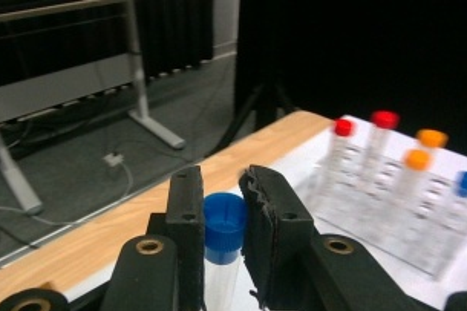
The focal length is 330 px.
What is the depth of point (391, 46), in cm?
101.1
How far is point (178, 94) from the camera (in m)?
2.24
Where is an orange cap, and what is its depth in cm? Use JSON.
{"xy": [417, 157], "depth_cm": 30.4}
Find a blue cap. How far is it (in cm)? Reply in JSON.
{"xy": [225, 209], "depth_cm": 9.4}
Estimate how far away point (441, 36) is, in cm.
87.7
